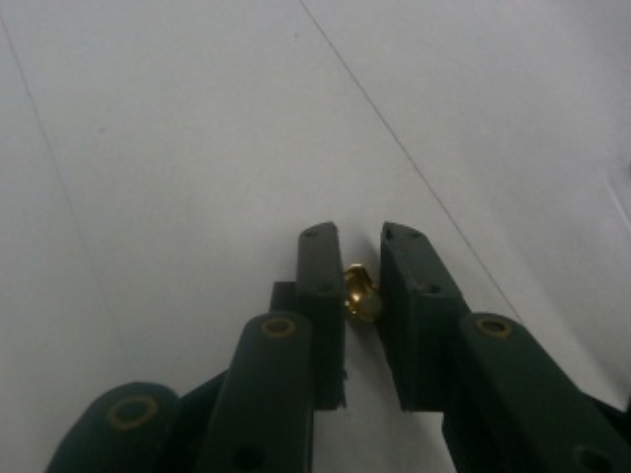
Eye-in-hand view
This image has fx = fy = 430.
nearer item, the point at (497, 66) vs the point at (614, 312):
point at (614, 312)
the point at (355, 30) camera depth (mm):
139
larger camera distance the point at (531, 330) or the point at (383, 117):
point at (383, 117)
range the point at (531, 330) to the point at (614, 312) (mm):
23
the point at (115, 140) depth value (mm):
127
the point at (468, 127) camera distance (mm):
127
